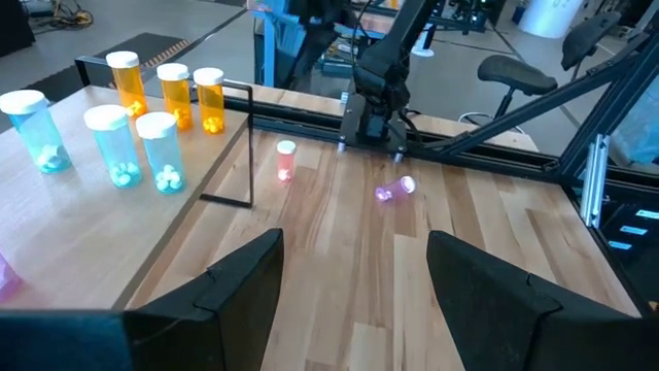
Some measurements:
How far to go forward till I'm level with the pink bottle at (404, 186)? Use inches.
16 in or so.
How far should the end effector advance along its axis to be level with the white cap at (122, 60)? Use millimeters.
About 240 mm, forward only.
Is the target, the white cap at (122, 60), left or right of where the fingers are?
I'm going with left.
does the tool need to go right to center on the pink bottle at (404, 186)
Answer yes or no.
yes
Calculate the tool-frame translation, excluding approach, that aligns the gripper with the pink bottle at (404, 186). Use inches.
Shift 4 in right and 5 in down.
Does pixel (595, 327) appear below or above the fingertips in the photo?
In the photo, pixel (595, 327) is below the fingertips.
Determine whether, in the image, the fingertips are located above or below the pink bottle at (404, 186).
In the image, the fingertips are below the pink bottle at (404, 186).
